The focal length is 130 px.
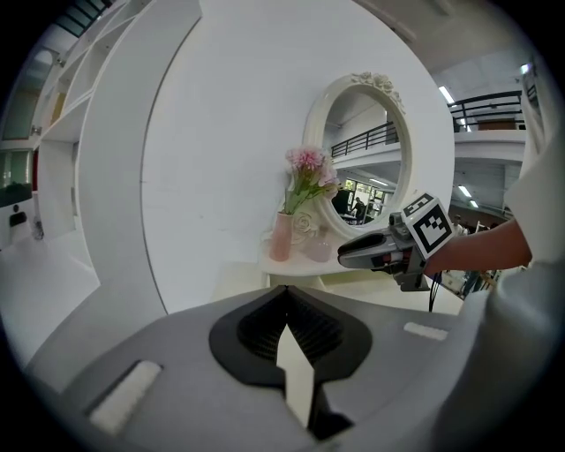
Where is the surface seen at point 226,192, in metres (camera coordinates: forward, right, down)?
(0.410, -0.187, -0.104)

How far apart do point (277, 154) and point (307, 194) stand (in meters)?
0.182

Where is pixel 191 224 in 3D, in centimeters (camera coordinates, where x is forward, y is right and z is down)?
(42.0, -32.9, 0.3)

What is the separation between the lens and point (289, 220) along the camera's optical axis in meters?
0.342

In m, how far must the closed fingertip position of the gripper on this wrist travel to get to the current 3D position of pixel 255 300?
0.040

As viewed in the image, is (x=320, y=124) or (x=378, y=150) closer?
(x=320, y=124)

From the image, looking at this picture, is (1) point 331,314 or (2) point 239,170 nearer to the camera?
(1) point 331,314

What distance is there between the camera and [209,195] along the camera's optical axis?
405 millimetres

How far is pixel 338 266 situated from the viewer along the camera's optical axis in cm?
38.3

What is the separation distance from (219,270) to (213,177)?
13.52 inches

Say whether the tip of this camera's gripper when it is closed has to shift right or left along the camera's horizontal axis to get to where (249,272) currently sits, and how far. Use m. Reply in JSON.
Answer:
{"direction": "left", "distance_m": 0.123}

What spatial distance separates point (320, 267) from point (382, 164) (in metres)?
4.664

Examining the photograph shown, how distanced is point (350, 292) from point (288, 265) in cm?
24.7

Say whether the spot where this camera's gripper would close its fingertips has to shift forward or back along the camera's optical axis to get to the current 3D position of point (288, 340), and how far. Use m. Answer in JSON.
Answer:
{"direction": "forward", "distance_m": 0.119}

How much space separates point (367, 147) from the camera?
3789mm

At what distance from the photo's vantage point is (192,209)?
0.408 metres

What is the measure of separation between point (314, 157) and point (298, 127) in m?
0.219

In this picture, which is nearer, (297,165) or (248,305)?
(248,305)

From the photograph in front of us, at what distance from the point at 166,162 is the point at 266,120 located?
14.49 inches

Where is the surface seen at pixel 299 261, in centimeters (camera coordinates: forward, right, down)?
(38.3, 4.8, 11.2)

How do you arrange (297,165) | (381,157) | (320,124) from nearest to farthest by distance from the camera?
(297,165), (320,124), (381,157)

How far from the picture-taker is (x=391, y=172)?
3565 mm

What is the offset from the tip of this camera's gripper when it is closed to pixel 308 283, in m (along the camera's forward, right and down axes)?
(0.255, 0.065, 0.122)

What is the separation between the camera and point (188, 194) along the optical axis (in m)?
0.393

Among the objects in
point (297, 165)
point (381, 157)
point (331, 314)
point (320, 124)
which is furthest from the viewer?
point (381, 157)

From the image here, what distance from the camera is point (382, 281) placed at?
1.503 feet

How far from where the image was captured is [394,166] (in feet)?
10.448
